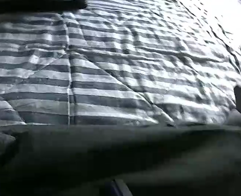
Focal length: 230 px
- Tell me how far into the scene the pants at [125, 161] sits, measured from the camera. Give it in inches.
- I'd say 5.3 in.
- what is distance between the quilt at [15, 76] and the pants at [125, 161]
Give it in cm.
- Best guess: 13.7 cm.
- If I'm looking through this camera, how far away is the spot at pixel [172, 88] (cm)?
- Roughly 25.5 cm from the viewpoint.
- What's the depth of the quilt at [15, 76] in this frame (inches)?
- I'd say 8.0 in.
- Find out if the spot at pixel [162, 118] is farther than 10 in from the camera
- No
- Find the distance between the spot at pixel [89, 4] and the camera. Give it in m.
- It's roughly 0.344 m from the lens.
